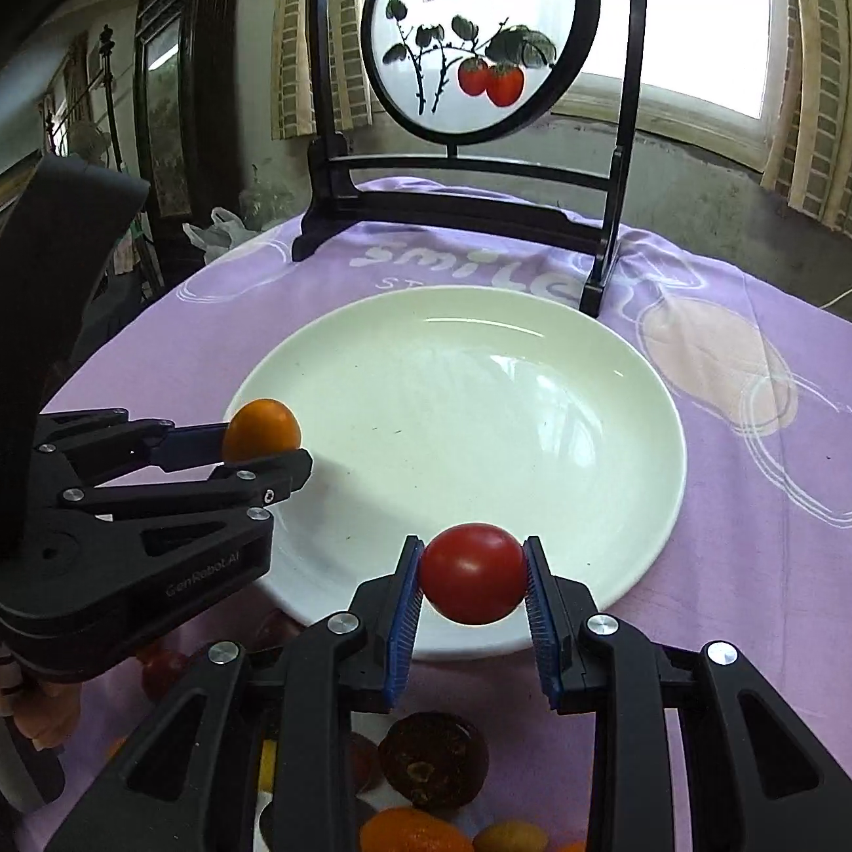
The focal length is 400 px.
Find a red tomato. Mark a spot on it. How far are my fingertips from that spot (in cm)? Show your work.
Where the fingertips would meet: pixel (476, 557), depth ≈ 12.9 cm
Red tomato: pixel (473, 569), depth ≈ 9.6 cm
Forward = object depth − fingertip depth = 9.6 − 12.9 = -3.3 cm
Right of the fingertips ≈ -0.1 cm
Down from the fingertips ≈ -0.7 cm
Distance = √(forward² + right² + down²) = √((-3.3)² + (-0.1)² + (-0.7)²) = 3.4 cm
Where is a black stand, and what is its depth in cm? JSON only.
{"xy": [339, 205], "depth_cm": 42.5}
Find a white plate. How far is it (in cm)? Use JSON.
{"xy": [440, 406], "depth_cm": 24.5}
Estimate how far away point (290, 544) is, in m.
0.180
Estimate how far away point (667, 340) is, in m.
0.299
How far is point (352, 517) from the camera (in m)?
0.195
